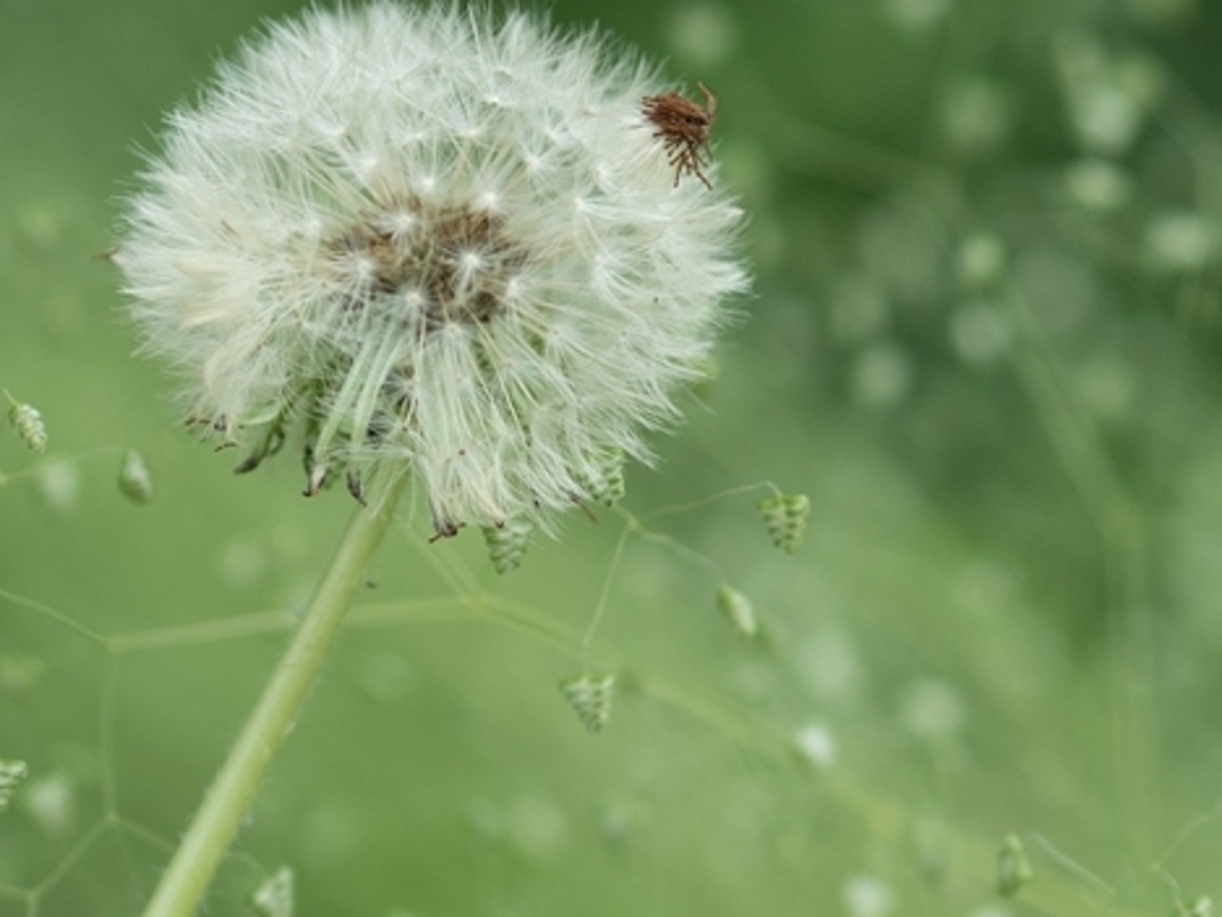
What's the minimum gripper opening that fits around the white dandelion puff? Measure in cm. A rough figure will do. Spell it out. Four centimetres.
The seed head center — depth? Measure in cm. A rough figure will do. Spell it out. Twenty-four centimetres.
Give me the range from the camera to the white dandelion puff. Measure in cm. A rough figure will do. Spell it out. Twenty-four centimetres.
